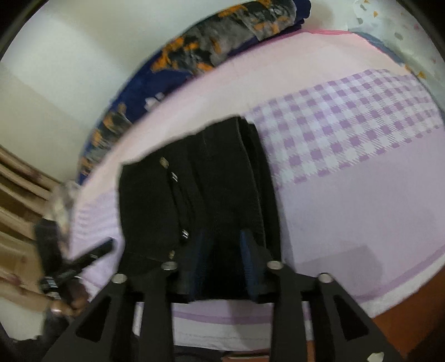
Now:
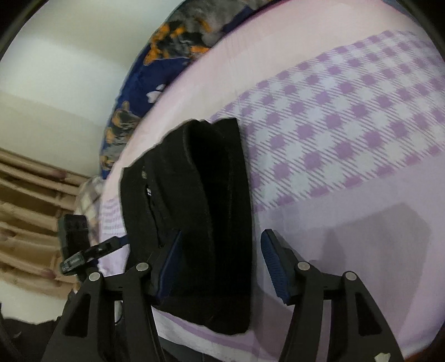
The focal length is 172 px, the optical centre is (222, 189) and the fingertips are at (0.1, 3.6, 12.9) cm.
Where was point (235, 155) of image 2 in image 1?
[258, 150]
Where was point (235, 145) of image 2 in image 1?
[257, 142]
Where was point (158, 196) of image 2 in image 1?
[189, 179]
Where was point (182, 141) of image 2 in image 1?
[235, 126]
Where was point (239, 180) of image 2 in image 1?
[263, 167]
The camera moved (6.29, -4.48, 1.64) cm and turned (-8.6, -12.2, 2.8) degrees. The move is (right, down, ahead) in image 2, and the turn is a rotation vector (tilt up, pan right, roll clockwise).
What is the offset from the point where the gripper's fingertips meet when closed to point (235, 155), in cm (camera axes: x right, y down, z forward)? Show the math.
Same point in image 1: (258, 150)
Lens distortion: small
Corrected for the turn = (258, 150) rotated by (8.6, 12.2, -2.8) degrees = (299, 115)
Shift in x = 299 − 235 = 64 px
Pixels from centre = 299 − 222 = 77 px
Depth = (focal length × move right − pixels from centre × move ahead) ÷ shift = (172 × 6.29 − 77 × 1.64) ÷ 64 = (1081.88 − 126.28) ÷ 64 = 955.6 ÷ 64 = 14.9 cm
Right of the camera = (x − centre x) × depth ÷ focal length = (235 − 222) × 14.9 ÷ 172 = 1.1 cm
Down from the camera = (y − centre y) × depth ÷ focal length = (155 − 189) × 14.9 ÷ 172 = -2.9 cm
Offset = (right, down, depth) − fingertips = (1.1, -2.9, 14.9) − (0.1, 3.6, 12.9) = (1.0, -6.5, 2.0) cm
Between the fingers? no
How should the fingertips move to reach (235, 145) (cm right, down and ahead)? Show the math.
Same point in image 1: (257, 142)
Lens distortion: small
Corrected for the turn = (257, 142) rotated by (8.6, 12.2, -2.8) degrees = (298, 105)
Shift in x = 298 − 235 = 63 px
Pixels from centre = 298 − 222 = 76 px
Depth = (focal length × move right − pixels from centre × move ahead) ÷ shift = (172 × 6.29 − 76 × 1.64) ÷ 63 = (1081.88 − 124.64) ÷ 63 = 957.24 ÷ 63 = 15.2 cm
Right of the camera = (x − centre x) × depth ÷ focal length = (235 − 222) × 15.2 ÷ 172 = 1.1 cm
Down from the camera = (y − centre y) × depth ÷ focal length = (145 − 189) × 15.2 ÷ 172 = -3.9 cm
Offset = (right, down, depth) − fingertips = (1.1, -3.9, 15.2) − (0.1, 3.6, 12.9) = (1.0, -7.5, 2.3) cm
Between the fingers? no
